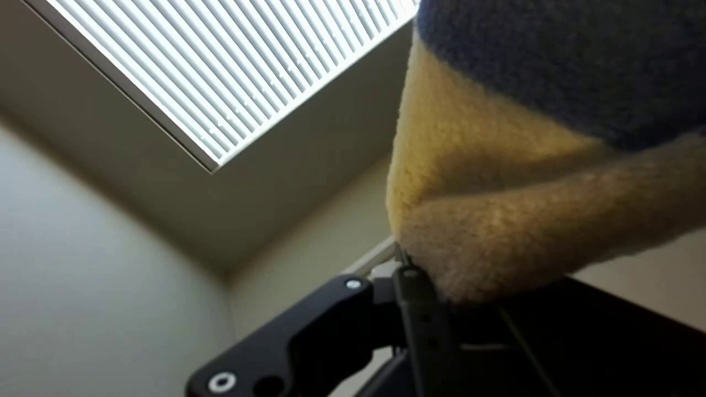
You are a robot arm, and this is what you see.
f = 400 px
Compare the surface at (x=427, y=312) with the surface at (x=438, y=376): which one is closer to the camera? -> The surface at (x=438, y=376).
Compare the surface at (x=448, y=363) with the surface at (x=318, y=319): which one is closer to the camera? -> The surface at (x=448, y=363).
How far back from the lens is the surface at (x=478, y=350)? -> ~0.095 m.
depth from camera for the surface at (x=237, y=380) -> ~0.083 m.
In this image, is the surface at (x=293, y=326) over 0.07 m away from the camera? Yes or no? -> Yes.
